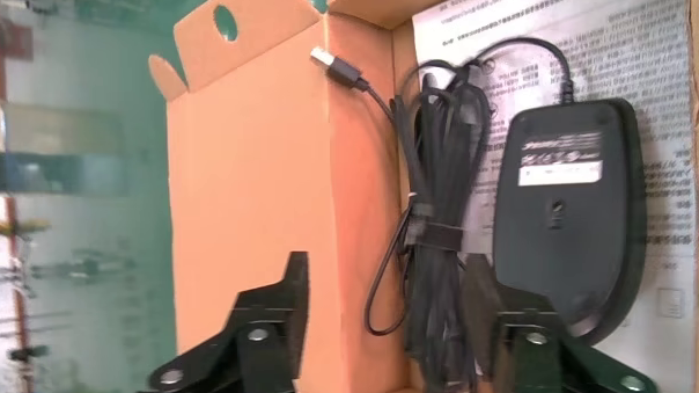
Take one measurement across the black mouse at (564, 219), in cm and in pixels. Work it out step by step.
True size ≈ 5.6 cm
Opposite edges: (494, 217), (645, 223)
Size in the image = √((645 - 494)² + (223 - 217)²) = 151 px
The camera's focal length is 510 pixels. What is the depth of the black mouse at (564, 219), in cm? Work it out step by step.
Distance from the camera = focal length · true size / size in the image = 510 · 5.6 / 151 = 18.9 cm
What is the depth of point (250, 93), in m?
0.314
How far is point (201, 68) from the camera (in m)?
0.358
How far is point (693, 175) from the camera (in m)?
0.179
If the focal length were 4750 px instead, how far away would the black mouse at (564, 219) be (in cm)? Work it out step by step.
Distance from the camera = focal length · true size / size in the image = 4750 · 5.6 / 151 = 176.2 cm
